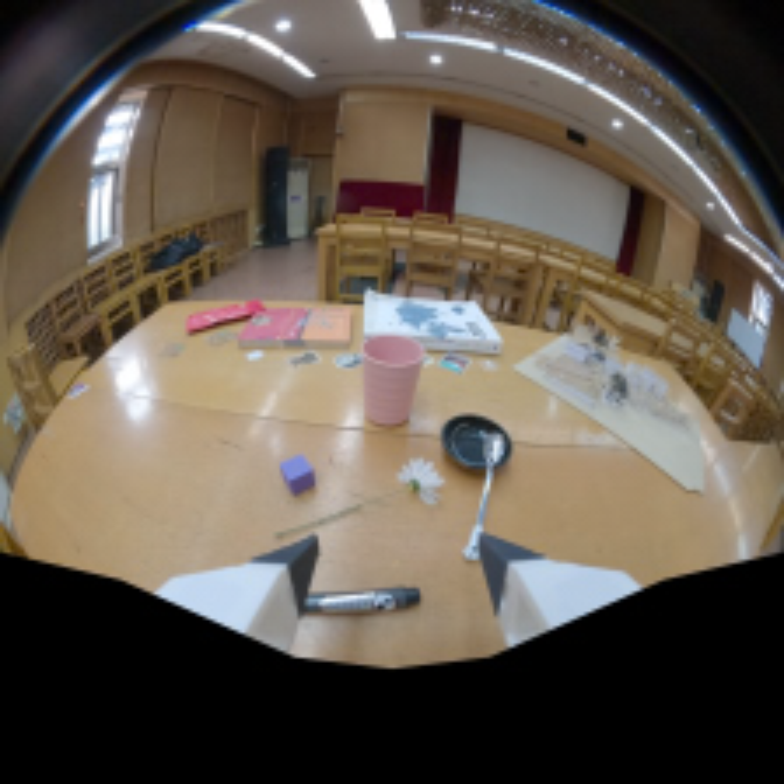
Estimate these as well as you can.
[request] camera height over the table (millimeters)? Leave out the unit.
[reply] 289
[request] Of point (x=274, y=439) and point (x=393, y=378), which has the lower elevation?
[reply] point (x=274, y=439)
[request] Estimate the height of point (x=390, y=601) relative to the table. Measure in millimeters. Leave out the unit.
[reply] 19
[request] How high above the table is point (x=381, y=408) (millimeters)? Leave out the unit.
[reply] 31
